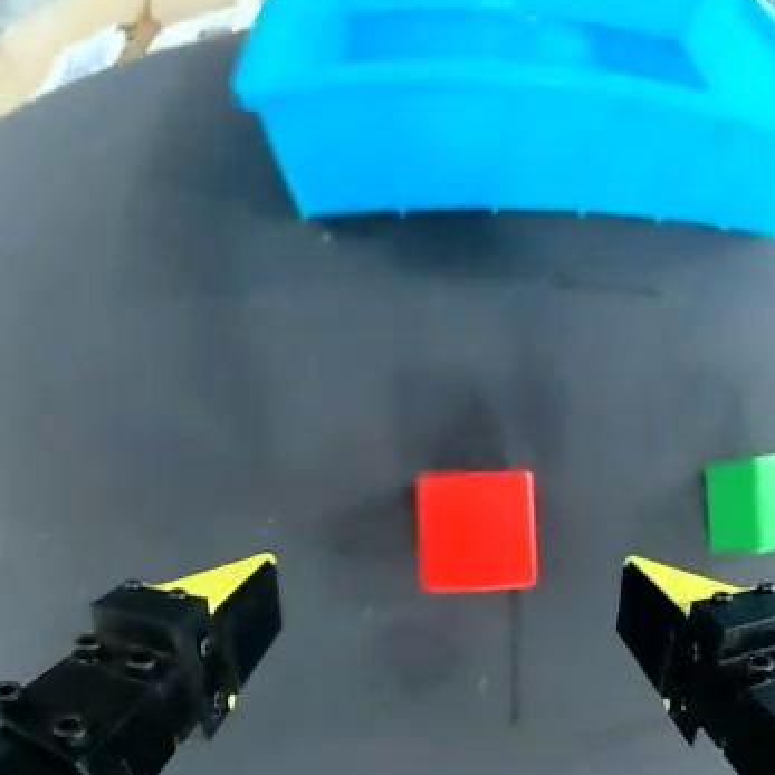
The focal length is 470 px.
* **the red cube at (476, 514) depth from viewpoint:** 5 inches
* **gripper opening for the red cube at (476, 514):** 1 inch
* **sensor-to-green cube at (758, 496) distance:** 5 inches
